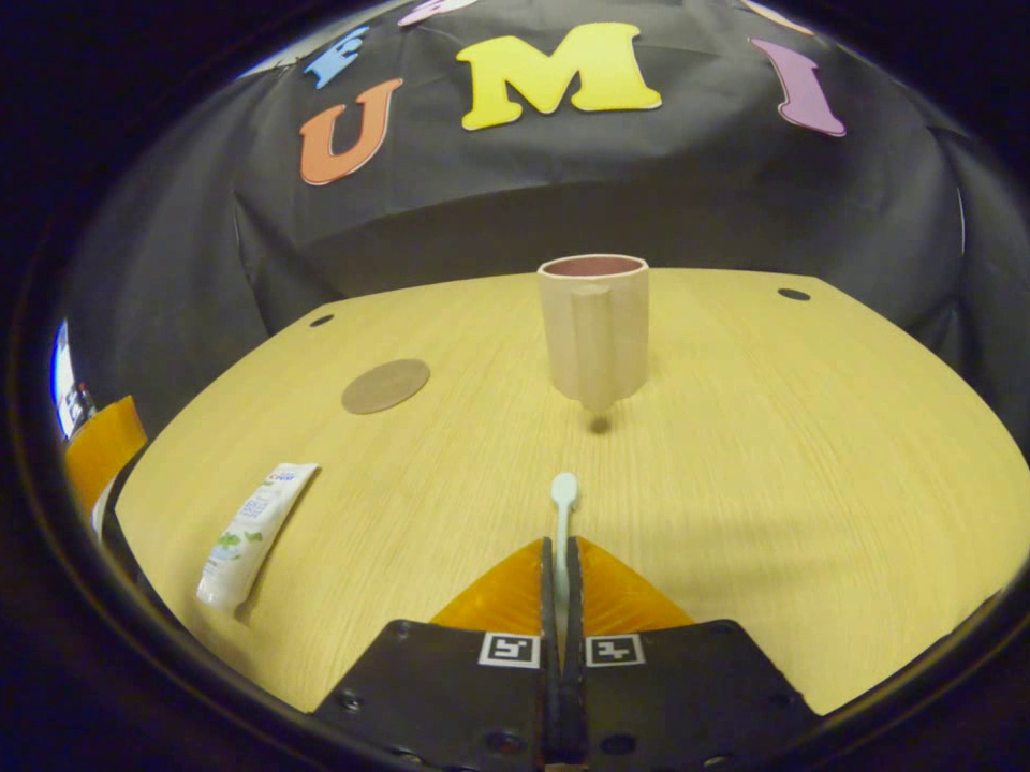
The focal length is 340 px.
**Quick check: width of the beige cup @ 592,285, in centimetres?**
Something like 7.1 cm.

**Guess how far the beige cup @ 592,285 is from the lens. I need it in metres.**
It's 0.188 m away.

